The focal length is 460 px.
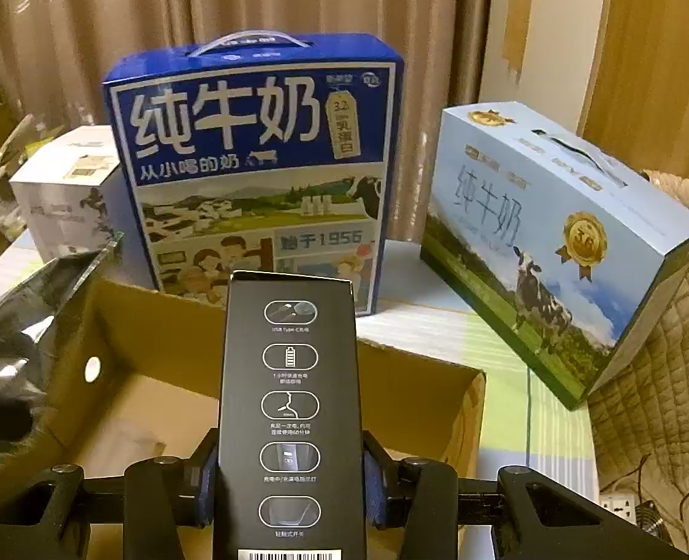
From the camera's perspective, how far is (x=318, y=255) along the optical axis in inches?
16.82

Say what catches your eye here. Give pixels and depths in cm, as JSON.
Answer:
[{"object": "black FLYCO shaver box", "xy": [291, 416], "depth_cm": 11.4}]

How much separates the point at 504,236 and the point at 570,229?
8.3 centimetres

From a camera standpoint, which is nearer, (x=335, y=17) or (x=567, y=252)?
(x=567, y=252)

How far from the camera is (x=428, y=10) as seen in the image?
3.462 ft

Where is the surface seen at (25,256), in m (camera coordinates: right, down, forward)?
(-0.458, -0.046, 0.550)

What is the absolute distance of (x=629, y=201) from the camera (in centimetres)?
33.5

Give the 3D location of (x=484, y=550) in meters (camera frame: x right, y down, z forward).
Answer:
(0.115, 0.202, 0.298)

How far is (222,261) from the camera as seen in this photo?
1.331 feet

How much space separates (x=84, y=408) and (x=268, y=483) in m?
0.35

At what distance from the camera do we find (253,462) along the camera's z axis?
4.17 inches

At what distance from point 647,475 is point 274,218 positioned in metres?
0.77

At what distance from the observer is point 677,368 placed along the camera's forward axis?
55.2 cm

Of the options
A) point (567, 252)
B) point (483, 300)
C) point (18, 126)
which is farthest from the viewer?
point (18, 126)

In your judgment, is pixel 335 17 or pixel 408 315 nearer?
pixel 408 315

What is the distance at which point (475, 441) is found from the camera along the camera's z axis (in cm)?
24.6

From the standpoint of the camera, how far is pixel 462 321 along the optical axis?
50.2 cm

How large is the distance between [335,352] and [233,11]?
4.497 feet
